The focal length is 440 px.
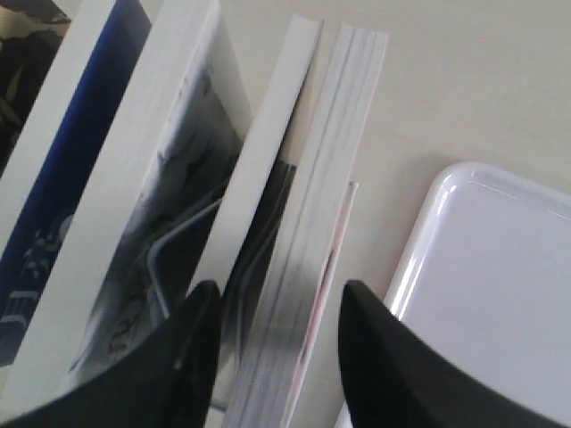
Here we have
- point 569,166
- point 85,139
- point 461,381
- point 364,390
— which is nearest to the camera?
point 461,381

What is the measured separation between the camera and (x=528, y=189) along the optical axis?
33.4 centimetres

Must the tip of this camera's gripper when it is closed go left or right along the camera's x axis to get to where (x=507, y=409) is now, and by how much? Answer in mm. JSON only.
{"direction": "right", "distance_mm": 33}

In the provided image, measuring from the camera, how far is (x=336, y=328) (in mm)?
330

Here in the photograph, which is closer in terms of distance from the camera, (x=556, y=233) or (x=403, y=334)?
(x=403, y=334)

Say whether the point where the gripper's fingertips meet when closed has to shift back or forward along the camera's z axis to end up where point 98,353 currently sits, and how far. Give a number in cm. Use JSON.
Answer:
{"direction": "forward", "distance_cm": 2.1}

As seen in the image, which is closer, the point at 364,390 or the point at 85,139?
the point at 364,390

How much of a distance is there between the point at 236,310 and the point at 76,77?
9.5 centimetres

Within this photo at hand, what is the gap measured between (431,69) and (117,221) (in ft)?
1.036

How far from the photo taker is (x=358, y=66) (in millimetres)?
143

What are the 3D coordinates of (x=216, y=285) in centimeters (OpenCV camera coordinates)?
(-1.7, 2.3, 11.2)

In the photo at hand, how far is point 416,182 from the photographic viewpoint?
0.349 meters

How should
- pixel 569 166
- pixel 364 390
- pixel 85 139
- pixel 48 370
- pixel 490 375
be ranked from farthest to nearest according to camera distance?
pixel 569 166, pixel 490 375, pixel 85 139, pixel 48 370, pixel 364 390

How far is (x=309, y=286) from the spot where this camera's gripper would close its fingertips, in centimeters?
1.1

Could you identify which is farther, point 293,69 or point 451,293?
point 451,293

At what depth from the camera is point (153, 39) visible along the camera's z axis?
0.488 feet

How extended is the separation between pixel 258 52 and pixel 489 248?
0.817 feet

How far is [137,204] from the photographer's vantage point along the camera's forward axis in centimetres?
13.7

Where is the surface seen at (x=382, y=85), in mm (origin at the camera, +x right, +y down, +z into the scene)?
(83, -94, 373)

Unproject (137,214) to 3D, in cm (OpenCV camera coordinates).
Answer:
(-4.6, 0.6, 13.9)

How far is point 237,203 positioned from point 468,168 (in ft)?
0.858

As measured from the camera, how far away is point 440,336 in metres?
0.316

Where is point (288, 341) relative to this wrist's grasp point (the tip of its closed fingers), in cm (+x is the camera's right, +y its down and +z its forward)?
(0.2, 0.9, 0.2)

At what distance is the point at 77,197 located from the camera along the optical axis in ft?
0.542

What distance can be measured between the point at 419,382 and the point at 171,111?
0.109m

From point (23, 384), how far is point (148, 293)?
0.051 metres

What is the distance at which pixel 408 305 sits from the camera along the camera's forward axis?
0.323 meters
